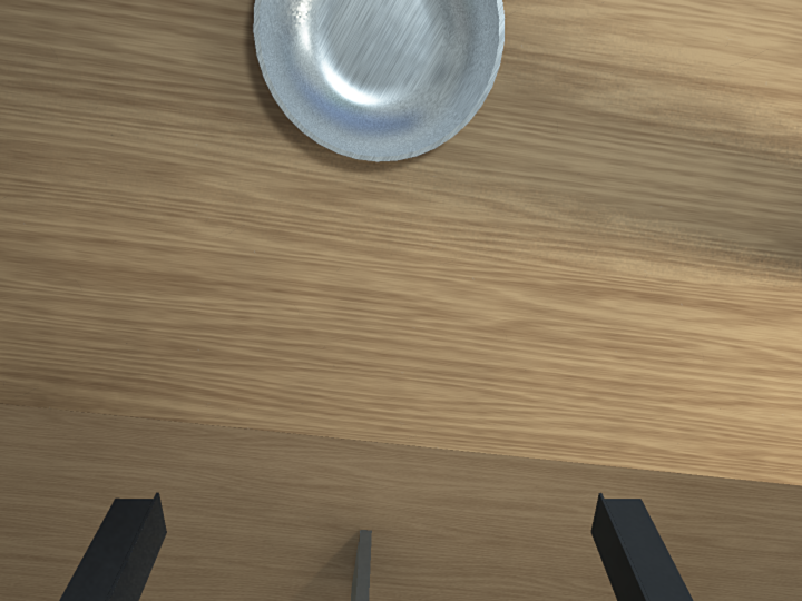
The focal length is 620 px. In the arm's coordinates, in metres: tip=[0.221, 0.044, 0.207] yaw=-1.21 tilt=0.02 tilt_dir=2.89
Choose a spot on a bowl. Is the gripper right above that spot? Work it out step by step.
Bowl: at (379, 69)
Where the gripper would land: (389, 154)
Error right in the picture ≈ -0.007 m
Error up in the picture ≈ 0.052 m
Picture right, in the arm's axes = (cos(yaw), sin(yaw)) = (cos(-1.21), sin(-1.21)) = (0.353, -0.936)
Picture up, in the arm's axes = (-sin(yaw), cos(yaw)) = (0.936, 0.353)
Move = error right × picture right + error up × picture up = -0.007 × (0.353, -0.936) + 0.052 × (0.936, 0.353) = (0.046, 0.025) m
Goal = tip + move = (0.221, 0.044) + (0.046, 0.025) = (0.267, 0.069) m
Distance to move = √(0.046² + 0.025²) = 0.052 m
Lined up (within 0.02 m)? 0.052 ≥ 0.02, so no
